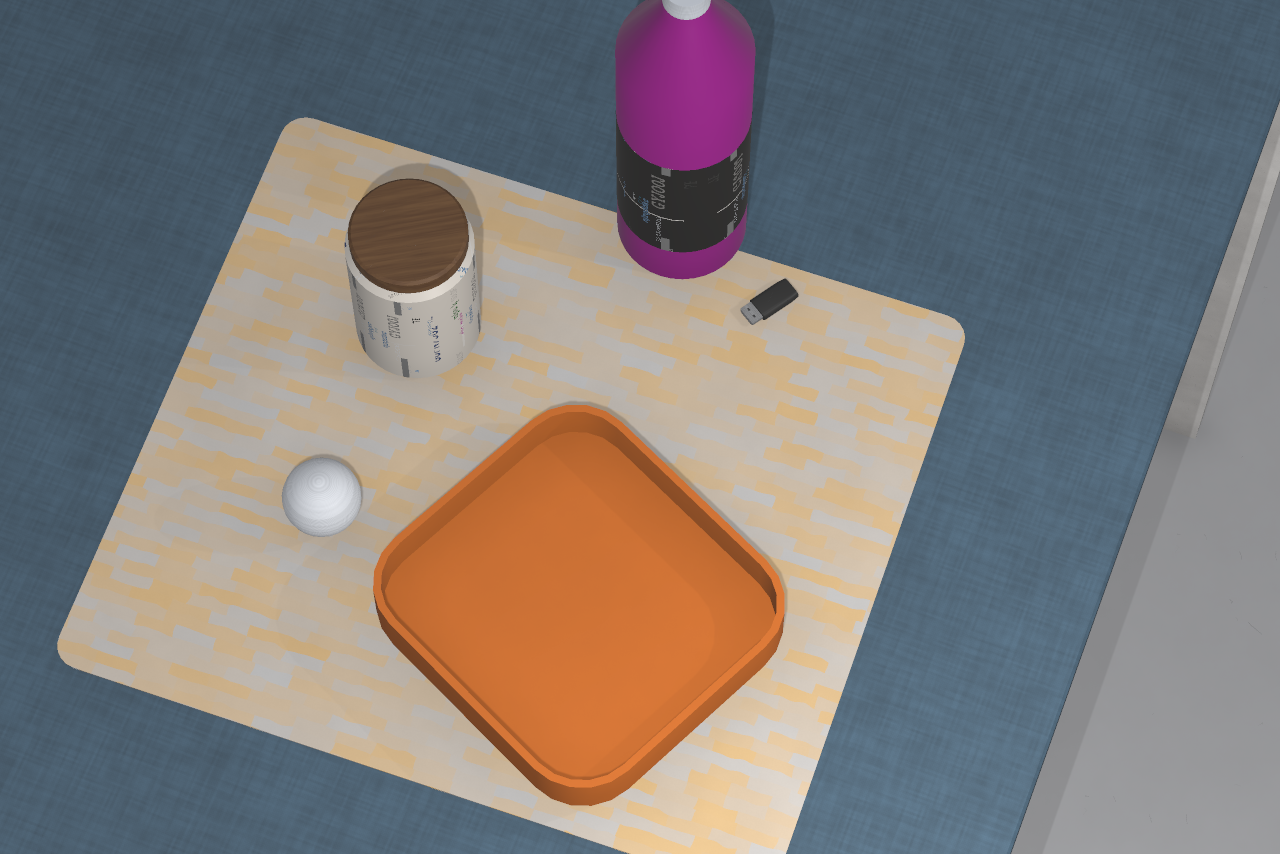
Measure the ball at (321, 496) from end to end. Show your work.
Physical span: about 5.1 cm
Opposite edges: (321, 458), (321, 536)
Span in the image = 536 - 458 = 78 px
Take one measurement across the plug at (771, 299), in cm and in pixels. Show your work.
Physical span: about 3.8 cm
Opposite edges: (746, 317), (792, 286)
Span in the image = sqrt((792 - 746)^2 + (317 - 286)^2) = 55 px
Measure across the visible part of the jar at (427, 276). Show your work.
Physical span: about 8.1 cm
Opposite edges: (350, 283), (476, 272)
Span in the image = sqrt((476 - 350)^2 + (283 - 272)^2) = 126 px
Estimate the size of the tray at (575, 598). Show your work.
Physical span: about 22.5 cm
Opposite edges: (460, 482), (700, 723)
Span in the image = sqrt((700 - 460)^2 + (723 - 482)^2) = 340 px
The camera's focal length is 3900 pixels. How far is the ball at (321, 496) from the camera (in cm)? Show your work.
Depth = focal length * physical span / span in the image = 3900 * 5.1 / 78 = 255.0 cm
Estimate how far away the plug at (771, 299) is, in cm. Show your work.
Depth = focal length * physical span / span in the image = 3900 * 3.8 / 55 = 269.5 cm
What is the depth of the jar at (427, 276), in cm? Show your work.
Depth = focal length * physical span / span in the image = 3900 * 8.1 / 126 = 250.7 cm
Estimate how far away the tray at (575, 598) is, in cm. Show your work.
Depth = focal length * physical span / span in the image = 3900 * 22.5 / 340 = 258.1 cm
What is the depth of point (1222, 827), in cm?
340.8
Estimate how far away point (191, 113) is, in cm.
269.4
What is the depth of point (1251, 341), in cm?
360.3
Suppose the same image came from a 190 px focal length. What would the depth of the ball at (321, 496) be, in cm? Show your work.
Depth = focal length * physical span / span in the image = 190 * 5.1 / 78 = 12.4 cm
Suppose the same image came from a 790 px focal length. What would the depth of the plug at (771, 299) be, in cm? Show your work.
Depth = focal length * physical span / span in the image = 790 * 3.8 / 55 = 54.6 cm
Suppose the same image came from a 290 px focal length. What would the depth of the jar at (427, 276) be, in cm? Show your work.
Depth = focal length * physical span / span in the image = 290 * 8.1 / 126 = 18.6 cm
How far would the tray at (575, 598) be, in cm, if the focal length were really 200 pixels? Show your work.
Depth = focal length * physical span / span in the image = 200 * 22.5 / 340 = 13.2 cm
